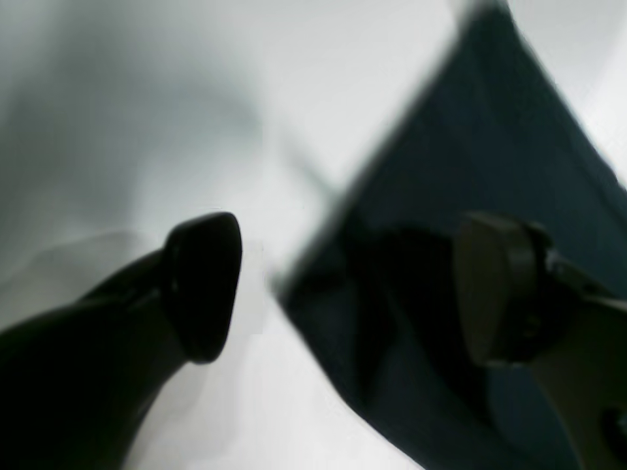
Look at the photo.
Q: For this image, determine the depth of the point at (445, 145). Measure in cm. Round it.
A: 25
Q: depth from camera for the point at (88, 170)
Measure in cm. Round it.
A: 18
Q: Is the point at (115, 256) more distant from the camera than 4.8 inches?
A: yep
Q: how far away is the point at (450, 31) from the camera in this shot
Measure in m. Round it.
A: 0.29
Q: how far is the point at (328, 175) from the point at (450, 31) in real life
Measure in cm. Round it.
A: 19
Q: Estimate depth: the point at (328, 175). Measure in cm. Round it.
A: 22
